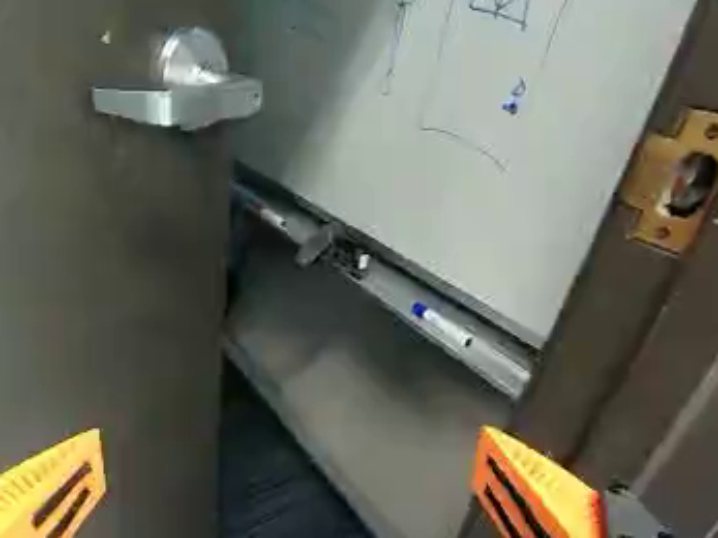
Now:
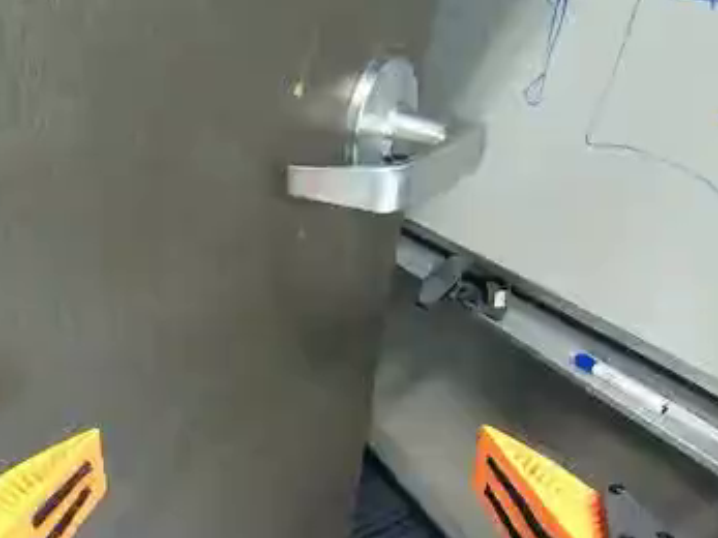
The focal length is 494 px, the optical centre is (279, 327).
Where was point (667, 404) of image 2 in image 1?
[470, 337]
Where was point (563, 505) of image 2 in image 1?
on the gripper
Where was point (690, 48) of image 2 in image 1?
[482, 51]
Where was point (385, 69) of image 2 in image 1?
[190, 34]
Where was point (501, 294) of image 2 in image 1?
[364, 258]
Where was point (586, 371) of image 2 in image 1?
[420, 317]
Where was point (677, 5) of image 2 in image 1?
[473, 16]
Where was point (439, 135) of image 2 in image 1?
[221, 84]
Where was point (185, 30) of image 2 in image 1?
out of view
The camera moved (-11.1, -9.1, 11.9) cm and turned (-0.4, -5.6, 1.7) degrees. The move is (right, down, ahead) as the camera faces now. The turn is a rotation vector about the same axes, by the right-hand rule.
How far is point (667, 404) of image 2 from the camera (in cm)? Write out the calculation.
In image 1: (470, 337)
Lens distortion: small
Corrected for the turn = (470, 337) rotated by (0.4, 5.6, -1.7) degrees = (528, 327)
Disparity in x = 528 - 667 = -139 px
Pixels from centre = 528 - 279 = 249 px
Depth = (focal length · move right - pixels from centre · move ahead) / disparity = (494 · (-11.1) - 249 · 11.9) / (-139) = (-5483.4 - 2963.1) / (-139) = -8446.5 / (-139) = 60.8 cm
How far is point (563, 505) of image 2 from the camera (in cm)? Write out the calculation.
In image 1: it moves with the camera, so can't triangulate
Estimated depth ≈ 13.4 cm
